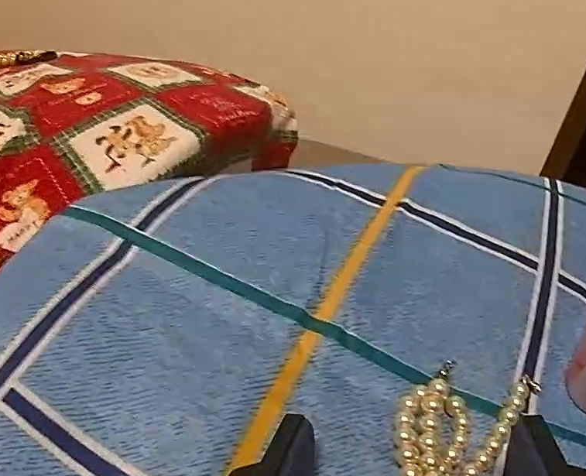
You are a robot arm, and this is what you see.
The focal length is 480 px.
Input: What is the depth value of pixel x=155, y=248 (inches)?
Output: ~6.8in
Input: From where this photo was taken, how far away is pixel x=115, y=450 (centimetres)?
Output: ~11.7cm
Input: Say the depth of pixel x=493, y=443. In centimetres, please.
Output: ~13.0cm
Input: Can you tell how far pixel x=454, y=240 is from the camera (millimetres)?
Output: ~198mm
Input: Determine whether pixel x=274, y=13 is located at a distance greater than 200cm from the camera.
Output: No
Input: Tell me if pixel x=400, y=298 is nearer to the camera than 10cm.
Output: No
